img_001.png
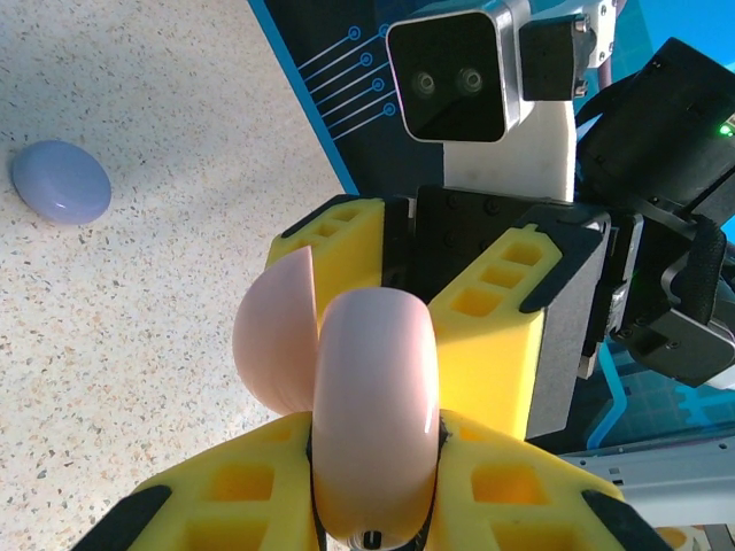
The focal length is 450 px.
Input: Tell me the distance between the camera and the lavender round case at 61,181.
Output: Maybe 24.4 cm.
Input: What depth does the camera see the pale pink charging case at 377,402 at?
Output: Approximately 6.5 cm.
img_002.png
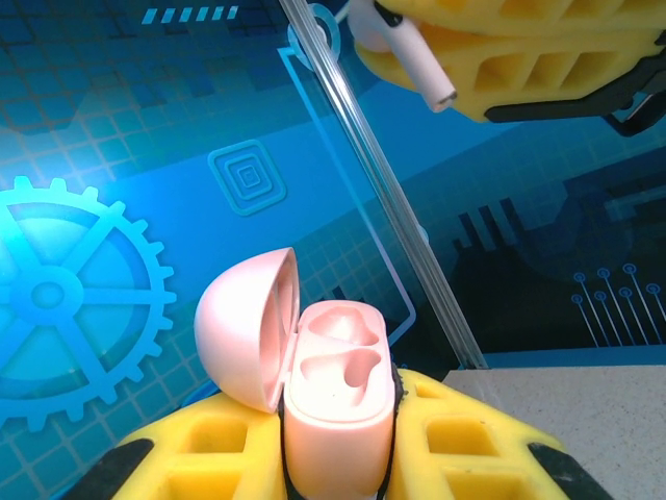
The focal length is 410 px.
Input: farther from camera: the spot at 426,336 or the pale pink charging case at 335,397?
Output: The spot at 426,336, it's more distant.
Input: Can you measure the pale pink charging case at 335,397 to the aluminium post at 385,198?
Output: approx 78.0 cm
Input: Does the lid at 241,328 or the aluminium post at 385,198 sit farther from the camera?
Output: That would be the aluminium post.
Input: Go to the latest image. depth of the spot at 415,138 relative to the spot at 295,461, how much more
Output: Roughly 69.9 cm farther from the camera.
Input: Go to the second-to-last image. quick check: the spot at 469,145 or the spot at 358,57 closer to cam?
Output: Looks like the spot at 469,145.
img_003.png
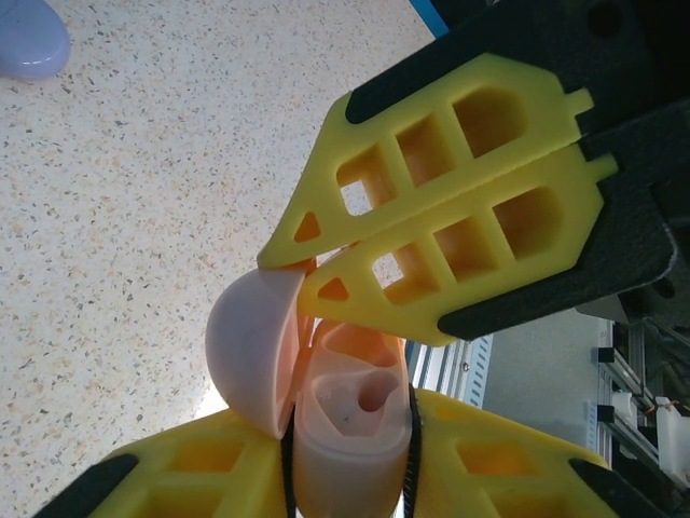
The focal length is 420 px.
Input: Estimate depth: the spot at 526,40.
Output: I'd estimate 6.7 cm.
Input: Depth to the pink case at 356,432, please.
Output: Close to 7.5 cm.
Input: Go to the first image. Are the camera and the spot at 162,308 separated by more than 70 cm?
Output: No
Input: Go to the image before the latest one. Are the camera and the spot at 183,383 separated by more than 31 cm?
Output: Yes
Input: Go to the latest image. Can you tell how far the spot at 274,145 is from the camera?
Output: Around 34.6 cm.
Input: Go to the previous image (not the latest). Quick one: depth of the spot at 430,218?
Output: I'd say 82.6 cm.
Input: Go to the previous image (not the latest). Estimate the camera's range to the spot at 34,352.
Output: Estimated at 44.4 cm.
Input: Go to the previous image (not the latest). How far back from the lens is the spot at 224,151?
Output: Maybe 65.2 cm.
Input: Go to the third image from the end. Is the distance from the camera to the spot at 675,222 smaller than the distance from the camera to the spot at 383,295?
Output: No
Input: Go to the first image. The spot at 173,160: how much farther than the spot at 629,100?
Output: Around 17.0 cm, I think.
